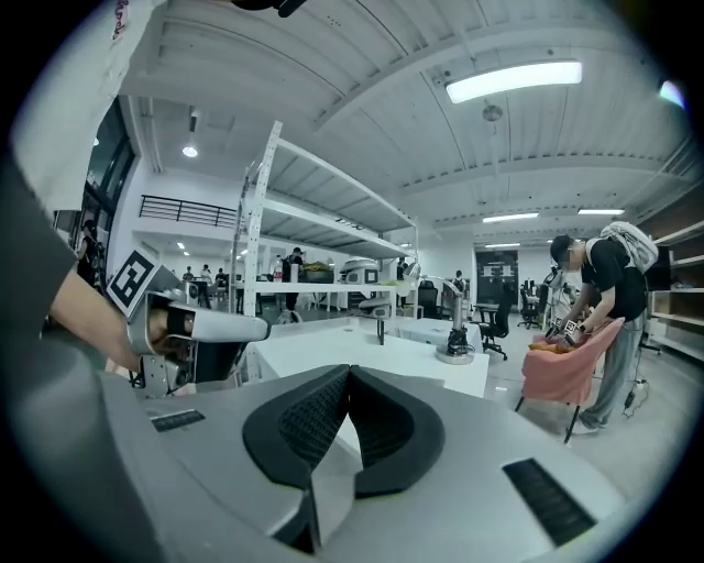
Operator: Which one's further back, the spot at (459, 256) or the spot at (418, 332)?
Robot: spot at (459, 256)
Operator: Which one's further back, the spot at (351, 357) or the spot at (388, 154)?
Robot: spot at (388, 154)
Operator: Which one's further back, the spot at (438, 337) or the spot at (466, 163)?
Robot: spot at (466, 163)
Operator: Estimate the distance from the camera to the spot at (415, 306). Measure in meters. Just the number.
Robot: 2.06
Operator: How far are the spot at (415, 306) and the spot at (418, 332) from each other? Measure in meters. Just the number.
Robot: 0.83
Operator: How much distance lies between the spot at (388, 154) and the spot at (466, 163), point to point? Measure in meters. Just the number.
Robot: 1.22
